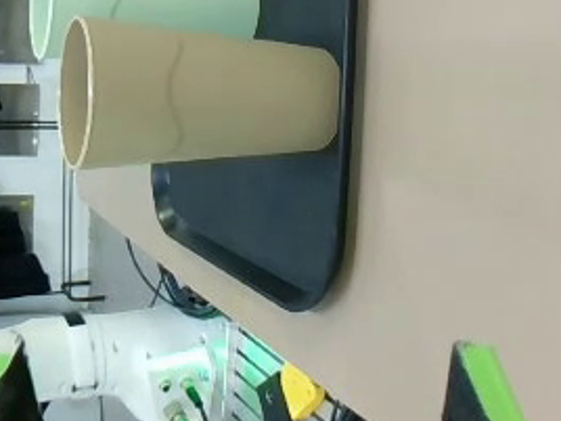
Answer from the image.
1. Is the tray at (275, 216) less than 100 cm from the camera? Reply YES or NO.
YES
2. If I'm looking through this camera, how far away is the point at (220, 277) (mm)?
That's 624 mm.
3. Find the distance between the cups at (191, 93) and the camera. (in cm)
About 39.8 cm from the camera.
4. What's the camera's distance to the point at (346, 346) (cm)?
46.2 cm or so.
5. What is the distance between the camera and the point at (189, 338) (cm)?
Its depth is about 98.8 cm.
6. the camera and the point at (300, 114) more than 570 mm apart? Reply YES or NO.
NO
